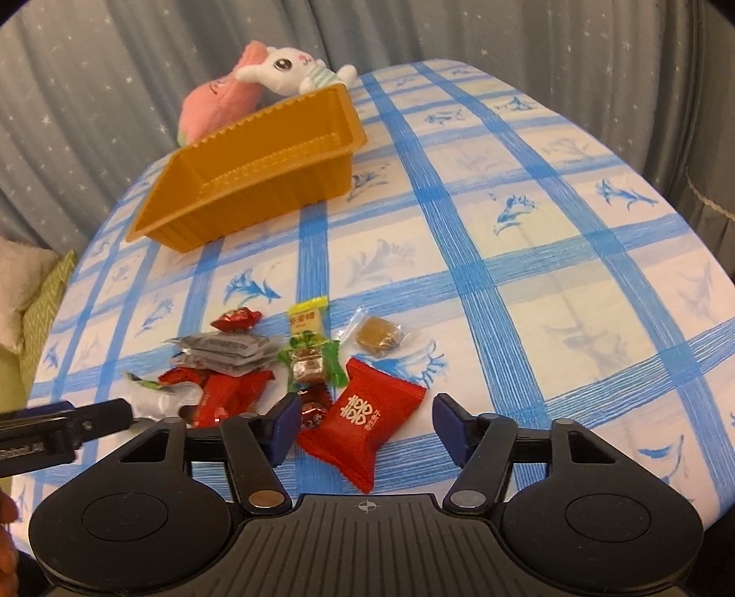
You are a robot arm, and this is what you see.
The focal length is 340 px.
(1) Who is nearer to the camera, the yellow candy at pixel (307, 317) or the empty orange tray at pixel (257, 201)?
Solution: the yellow candy
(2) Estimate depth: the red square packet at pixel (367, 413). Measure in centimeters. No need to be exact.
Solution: 17 centimeters
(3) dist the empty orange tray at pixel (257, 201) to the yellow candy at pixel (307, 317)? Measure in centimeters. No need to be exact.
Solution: 15 centimeters
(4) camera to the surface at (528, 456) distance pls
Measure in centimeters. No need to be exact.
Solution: 8 centimeters
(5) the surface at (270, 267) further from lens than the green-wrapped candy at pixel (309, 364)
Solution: yes
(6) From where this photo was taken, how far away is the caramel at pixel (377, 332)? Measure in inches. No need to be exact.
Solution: 8 inches
